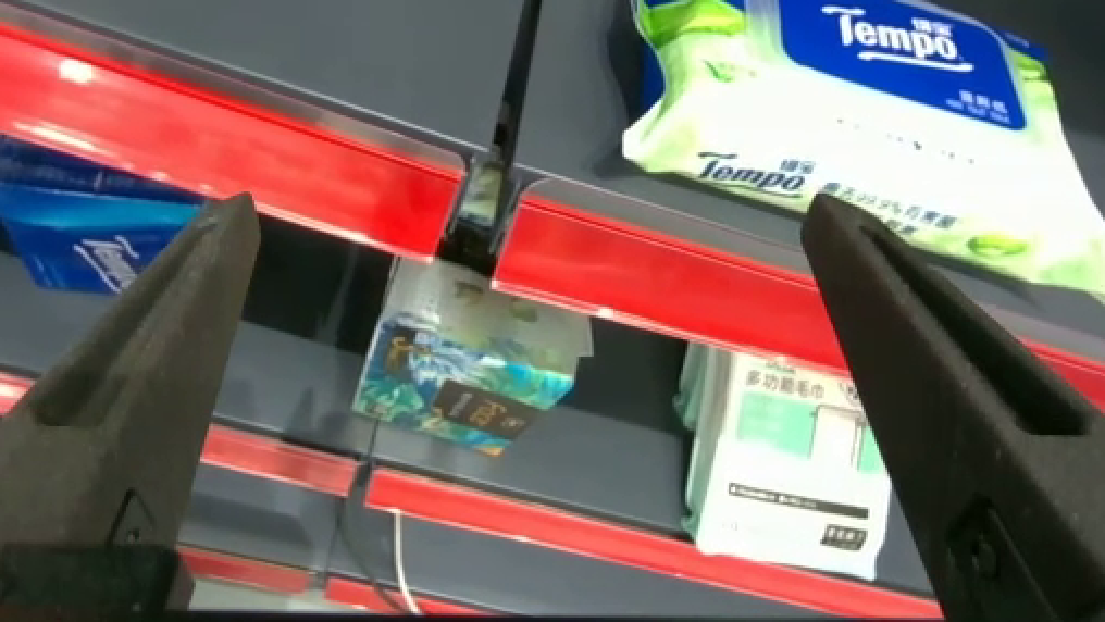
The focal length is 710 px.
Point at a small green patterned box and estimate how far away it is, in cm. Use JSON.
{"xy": [477, 351], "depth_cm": 47.1}
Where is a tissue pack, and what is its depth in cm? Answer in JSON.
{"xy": [834, 90], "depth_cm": 25.7}
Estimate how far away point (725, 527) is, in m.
0.62
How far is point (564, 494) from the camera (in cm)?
64.0
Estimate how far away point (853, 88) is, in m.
0.26
